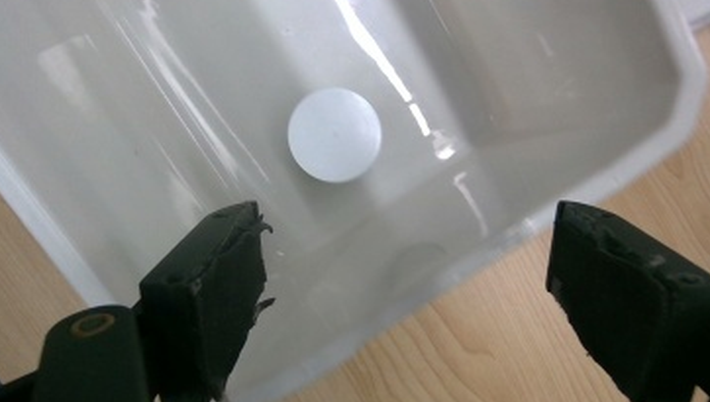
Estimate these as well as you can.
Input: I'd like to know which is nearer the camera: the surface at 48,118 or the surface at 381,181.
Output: the surface at 48,118
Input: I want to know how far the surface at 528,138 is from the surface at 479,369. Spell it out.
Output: fourteen centimetres
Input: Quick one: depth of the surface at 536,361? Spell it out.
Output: twenty-six centimetres
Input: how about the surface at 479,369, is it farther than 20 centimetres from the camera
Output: yes
